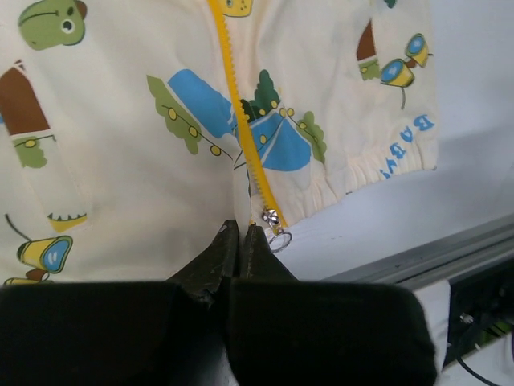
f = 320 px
the small metal zipper slider located at <270, 216> lateral offset from jaws = 0.015 meters to the right
the small metal zipper slider located at <270, 216> distance from viewpoint = 0.217 meters
